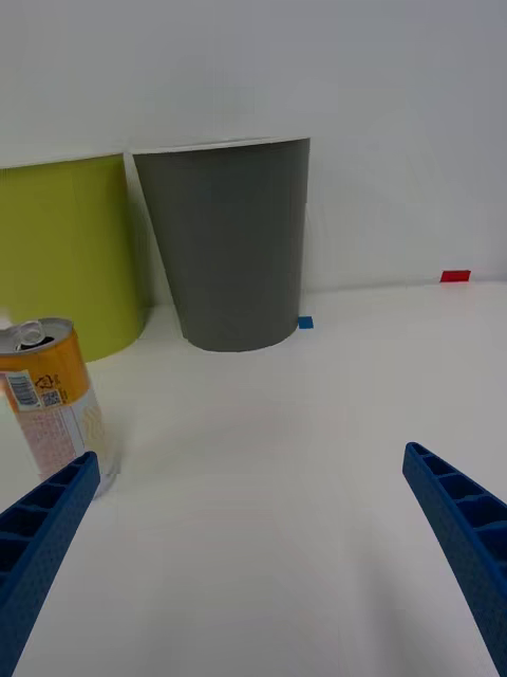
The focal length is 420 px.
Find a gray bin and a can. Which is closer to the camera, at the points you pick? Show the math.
Gray bin: at (231, 243), depth ≈ 42.9 cm
Can: at (44, 374), depth ≈ 25.7 cm
Compare the depths: 25.7 < 42.9
Closer: can
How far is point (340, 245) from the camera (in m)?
0.625
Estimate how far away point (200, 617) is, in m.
0.228
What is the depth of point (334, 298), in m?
0.627
